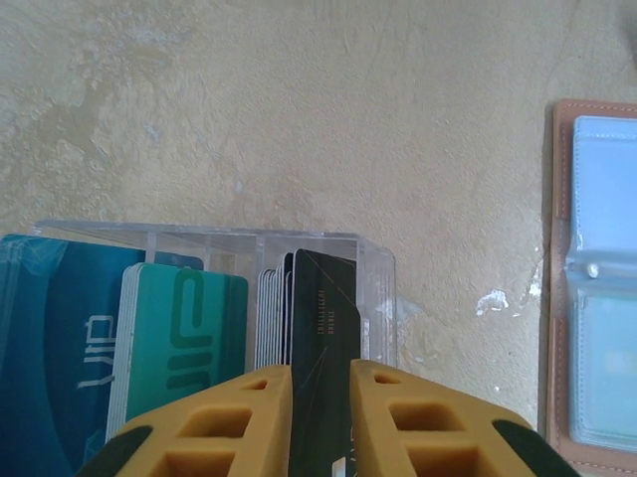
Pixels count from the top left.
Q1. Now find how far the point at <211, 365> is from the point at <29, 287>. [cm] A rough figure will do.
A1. Straight line: 6 cm.

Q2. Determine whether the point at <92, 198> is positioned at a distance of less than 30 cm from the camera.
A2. yes

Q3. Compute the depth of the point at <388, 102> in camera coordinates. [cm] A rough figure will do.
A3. The depth is 19 cm.

